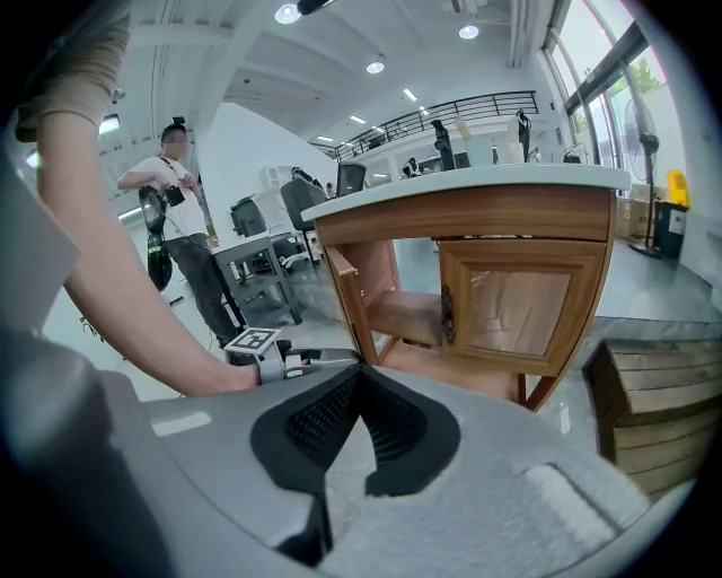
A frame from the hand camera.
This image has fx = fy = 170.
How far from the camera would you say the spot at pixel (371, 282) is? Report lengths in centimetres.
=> 55.5
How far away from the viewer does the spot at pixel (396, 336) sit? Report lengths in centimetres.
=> 42.3
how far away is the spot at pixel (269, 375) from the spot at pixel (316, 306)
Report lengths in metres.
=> 1.140
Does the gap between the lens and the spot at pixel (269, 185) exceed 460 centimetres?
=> No.
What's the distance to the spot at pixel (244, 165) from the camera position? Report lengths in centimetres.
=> 223.4
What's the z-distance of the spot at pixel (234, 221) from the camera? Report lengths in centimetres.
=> 182.0
